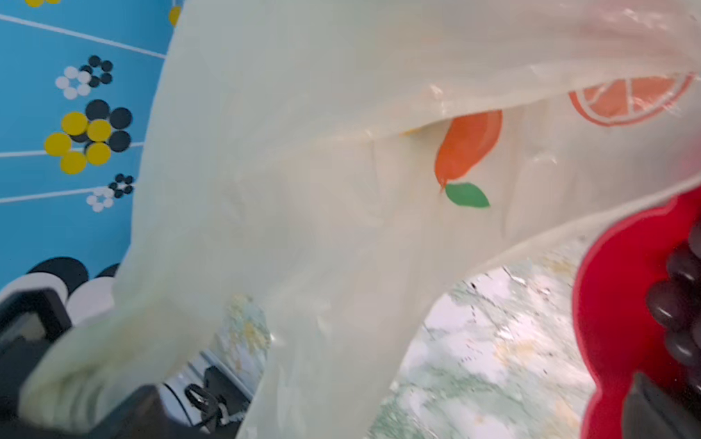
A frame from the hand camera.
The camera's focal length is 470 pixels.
The image puts the bag located at (x=77, y=388) at a depth of 141 mm.
From where the picture was taken, the spot at pixel (x=50, y=403) is about 138 mm away.
Between the spot at pixel (x=640, y=356) and the spot at pixel (x=543, y=391), the one lying at greater depth is the spot at pixel (x=543, y=391).
